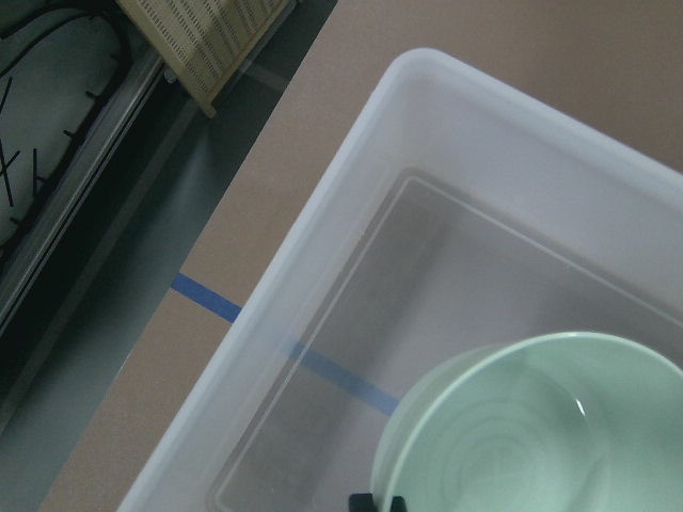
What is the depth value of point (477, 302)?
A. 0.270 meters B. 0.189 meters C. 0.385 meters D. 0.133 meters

A

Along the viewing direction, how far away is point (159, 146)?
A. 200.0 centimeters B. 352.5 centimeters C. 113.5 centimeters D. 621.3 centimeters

C

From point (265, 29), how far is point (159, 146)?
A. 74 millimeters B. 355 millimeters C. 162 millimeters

B

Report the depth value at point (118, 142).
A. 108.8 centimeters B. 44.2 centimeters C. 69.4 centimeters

A

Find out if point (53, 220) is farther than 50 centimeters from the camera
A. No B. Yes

B

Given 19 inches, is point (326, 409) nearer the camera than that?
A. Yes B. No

A

